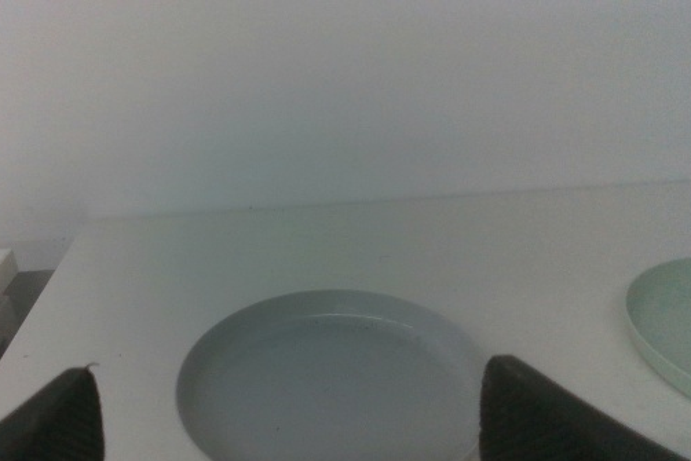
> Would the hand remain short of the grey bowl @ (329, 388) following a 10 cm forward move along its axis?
yes
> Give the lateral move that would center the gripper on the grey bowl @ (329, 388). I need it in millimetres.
right by 31
